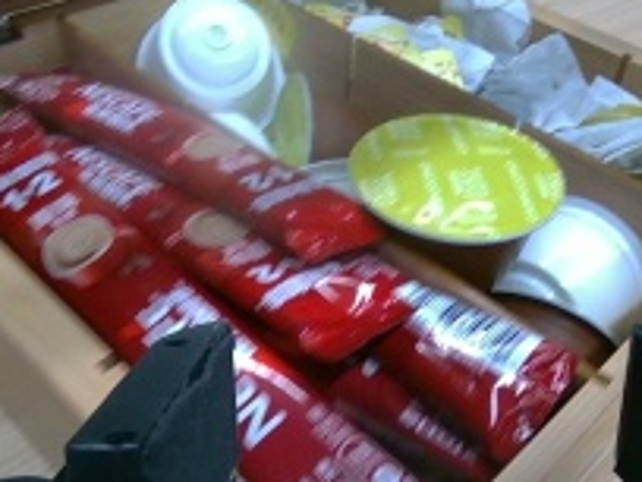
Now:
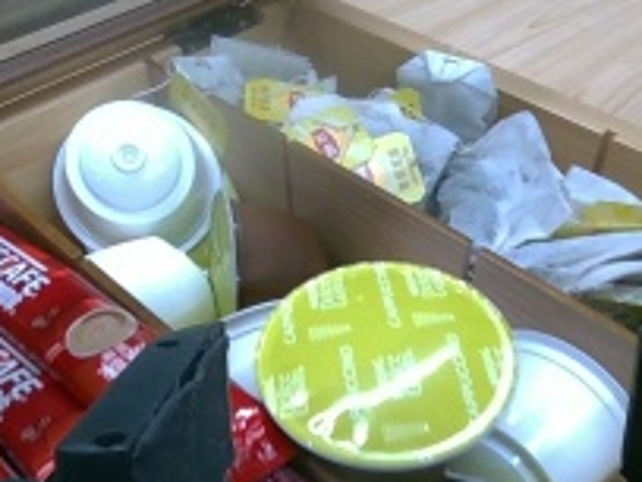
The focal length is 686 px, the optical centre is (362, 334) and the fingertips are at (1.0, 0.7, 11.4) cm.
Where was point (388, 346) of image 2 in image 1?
[459, 165]
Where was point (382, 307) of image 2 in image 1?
[451, 141]
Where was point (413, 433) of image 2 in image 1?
[483, 220]
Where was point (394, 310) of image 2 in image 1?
[462, 144]
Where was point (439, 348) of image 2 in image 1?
[500, 170]
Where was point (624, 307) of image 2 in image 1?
[641, 174]
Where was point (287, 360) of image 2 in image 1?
[376, 169]
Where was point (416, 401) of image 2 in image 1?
[485, 201]
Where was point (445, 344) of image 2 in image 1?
[505, 168]
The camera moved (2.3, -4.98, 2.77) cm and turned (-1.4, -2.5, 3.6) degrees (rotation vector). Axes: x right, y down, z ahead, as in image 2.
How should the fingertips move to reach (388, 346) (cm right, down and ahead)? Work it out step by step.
Same point in image 1: (459, 165)
Lens distortion: small
Without the rotation = (459, 165) rotated by (1.4, 2.5, -3.6) degrees = (479, 139)
Disparity in y = 139 - 346 = -207 px
Pixels from centre = 139 - 334 = -195 px
Depth = (focal length * move down - pixels from centre * move ahead) / disparity = (686 * (-4.98) - (-195) * 2.77) / (-207) = (-3416.28 - (-540.15)) / (-207) = -2876.13 / (-207) = 13.9 cm
Right of the camera = (x - centre x) * depth / focal length = (388 - 362) * 13.9 / 686 = 0.5 cm
Down from the camera = (y - centre y) * depth / focal length = (346 - 334) * 13.9 / 686 = 0.2 cm
Offset = (right, down, depth) - fingertips = (0.5, 0.2, 13.9) - (1.0, 0.7, 11.4) = (-0.5, -0.5, 2.5) cm
Would closing now pinch that exact spot? no
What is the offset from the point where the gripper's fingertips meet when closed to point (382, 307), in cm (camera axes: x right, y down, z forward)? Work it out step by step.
Same point in image 1: (451, 141)
Lens distortion: small
Without the rotation = (451, 141) rotated by (1.4, 2.5, -3.6) degrees = (469, 115)
Disparity in y = 115 - 307 = -192 px
Pixels from centre = 115 - 334 = -219 px
Depth = (focal length * move down - pixels from centre * move ahead) / disparity = (686 * (-4.98) - (-219) * 2.77) / (-192) = (-3416.28 - (-606.63)) / (-192) = -2809.65 / (-192) = 14.6 cm
Right of the camera = (x - centre x) * depth / focal length = (382 - 362) * 14.6 / 686 = 0.4 cm
Down from the camera = (y - centre y) * depth / focal length = (307 - 334) * 14.6 / 686 = -0.6 cm
Offset = (right, down, depth) - fingertips = (0.4, -0.6, 14.6) - (1.0, 0.7, 11.4) = (-0.6, -1.3, 3.2) cm
Would closing now pinch that exact spot? no
